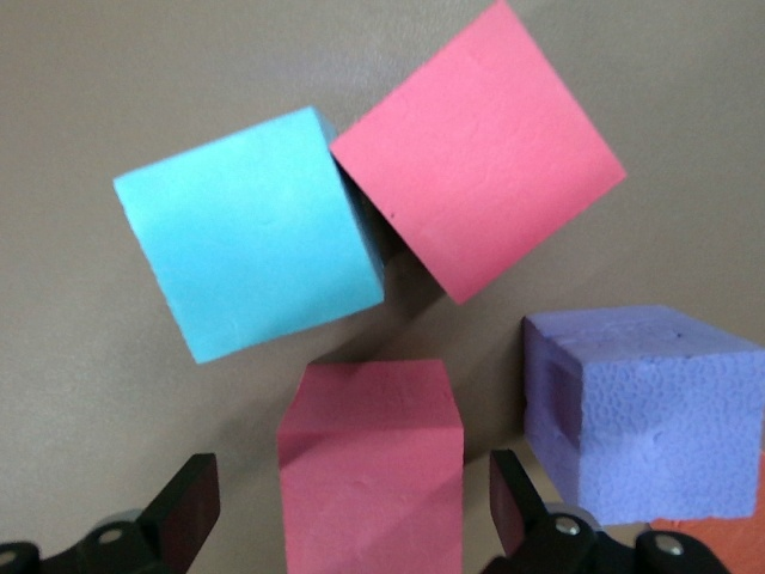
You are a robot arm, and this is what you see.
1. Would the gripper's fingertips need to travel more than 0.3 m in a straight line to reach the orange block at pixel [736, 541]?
No
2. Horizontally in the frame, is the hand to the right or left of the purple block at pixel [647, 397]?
Left
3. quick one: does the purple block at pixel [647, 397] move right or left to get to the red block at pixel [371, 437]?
Left
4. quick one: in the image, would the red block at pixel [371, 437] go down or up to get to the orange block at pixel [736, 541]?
Down
